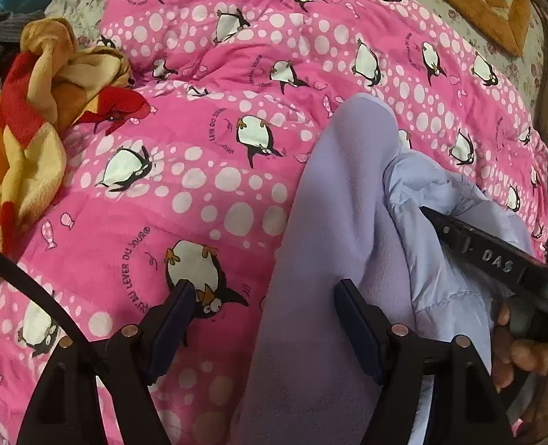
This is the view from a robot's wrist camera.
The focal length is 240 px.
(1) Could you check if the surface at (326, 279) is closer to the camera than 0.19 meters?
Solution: Yep
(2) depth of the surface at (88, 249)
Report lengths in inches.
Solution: 4 inches.
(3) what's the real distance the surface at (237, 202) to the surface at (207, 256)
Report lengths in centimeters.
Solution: Straight line: 4 centimeters.
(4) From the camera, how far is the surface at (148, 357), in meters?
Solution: 0.06 meters.
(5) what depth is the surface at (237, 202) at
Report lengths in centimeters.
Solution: Depth: 16 centimeters.
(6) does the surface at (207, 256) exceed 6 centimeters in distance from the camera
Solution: Yep
